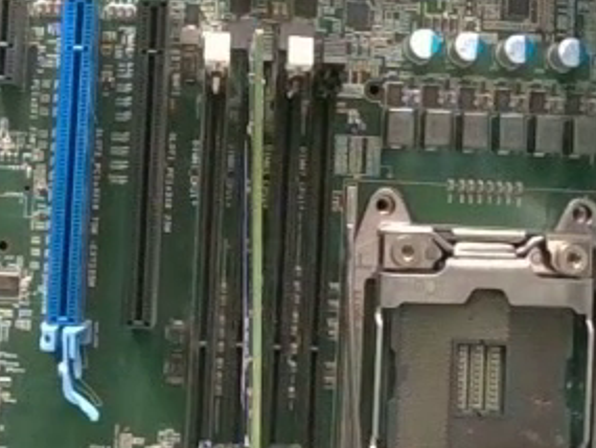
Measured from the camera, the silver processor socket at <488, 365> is 24 centimeters away.
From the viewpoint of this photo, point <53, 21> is 23 centimeters away.
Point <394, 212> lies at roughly 24 centimeters from the camera.
